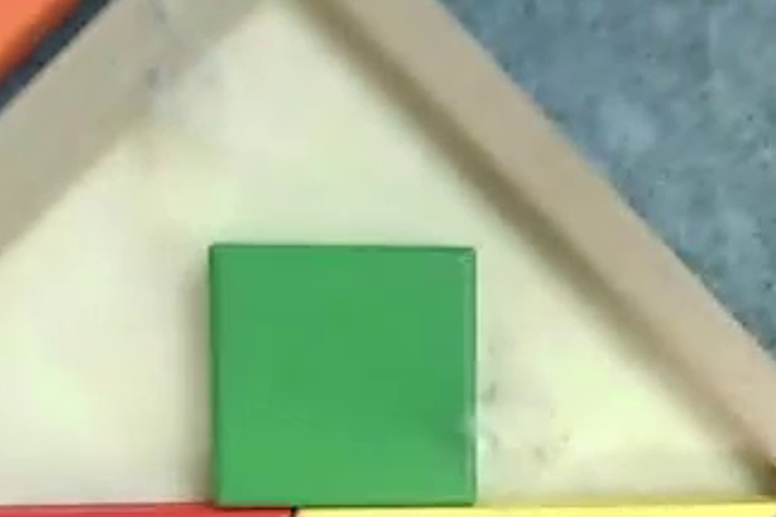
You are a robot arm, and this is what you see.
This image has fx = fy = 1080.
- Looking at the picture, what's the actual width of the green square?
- 35 mm
